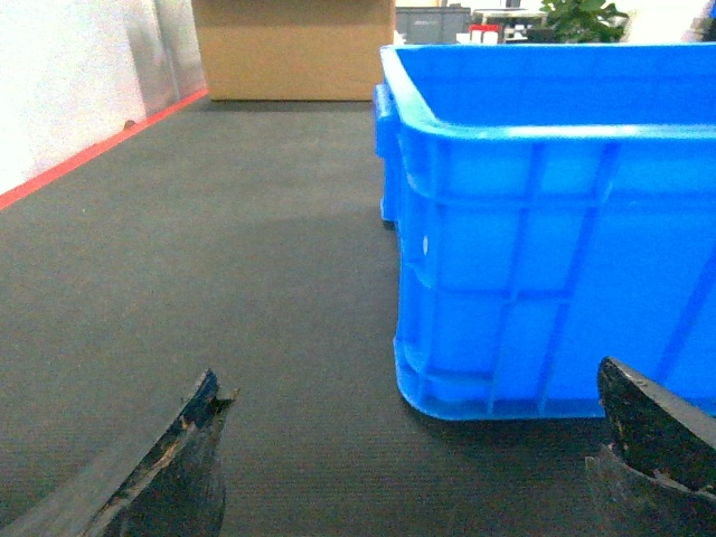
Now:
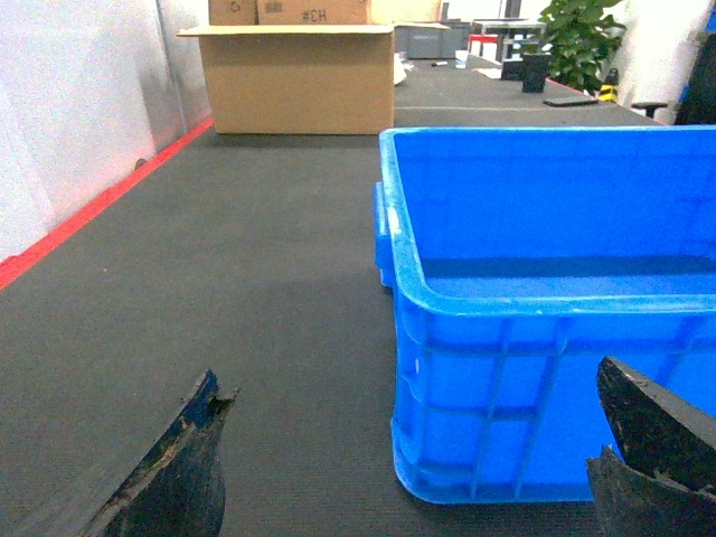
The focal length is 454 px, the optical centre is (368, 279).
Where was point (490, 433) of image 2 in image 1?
[513, 325]
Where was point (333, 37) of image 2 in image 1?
out of view
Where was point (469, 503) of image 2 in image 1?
[486, 420]
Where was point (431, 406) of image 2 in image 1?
[442, 290]
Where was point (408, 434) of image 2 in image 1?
[415, 343]
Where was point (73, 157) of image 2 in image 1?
[54, 105]
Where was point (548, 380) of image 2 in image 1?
[586, 247]
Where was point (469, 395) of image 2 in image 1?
[489, 271]
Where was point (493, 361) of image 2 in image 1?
[519, 219]
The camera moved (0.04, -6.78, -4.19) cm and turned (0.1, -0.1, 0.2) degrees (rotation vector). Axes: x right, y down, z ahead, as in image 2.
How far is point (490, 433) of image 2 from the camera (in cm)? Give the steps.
In image 1: (513, 325)
Lens distortion: small
Without the rotation = (513, 325) rotated by (-0.1, 0.1, -0.2) degrees = (514, 325)
Parallax in y = 325 − 433 = -108 px
Pixels from centre = 325 − 279 = 46 px
Depth = (focal length × move down − pixels from centre × move ahead) / parallax = (454 × (-6.78) − 46 × (-4.19)) / (-108) = (-3078.12 − (-192.74)) / (-108) = -2885.38 / (-108) = 26.7 cm
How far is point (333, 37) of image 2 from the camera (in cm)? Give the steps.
In image 1: out of view, so can't triangulate
Depth ≈ 101.4 cm
